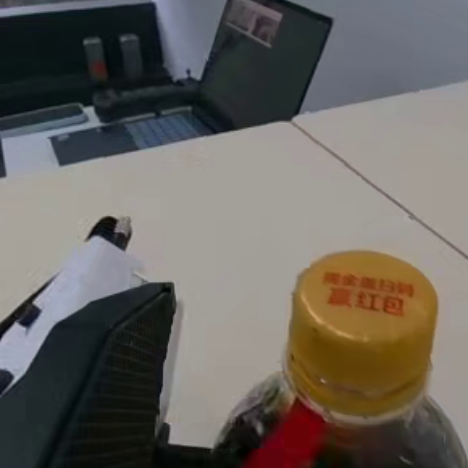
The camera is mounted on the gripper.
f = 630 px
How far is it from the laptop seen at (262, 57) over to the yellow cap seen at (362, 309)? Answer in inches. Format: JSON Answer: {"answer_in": 33.7}
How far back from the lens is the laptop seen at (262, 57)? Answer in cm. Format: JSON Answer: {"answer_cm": 91.3}
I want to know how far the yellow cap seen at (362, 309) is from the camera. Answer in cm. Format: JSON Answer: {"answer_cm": 10.7}
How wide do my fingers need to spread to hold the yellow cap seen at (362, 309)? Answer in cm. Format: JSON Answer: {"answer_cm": 2.5}
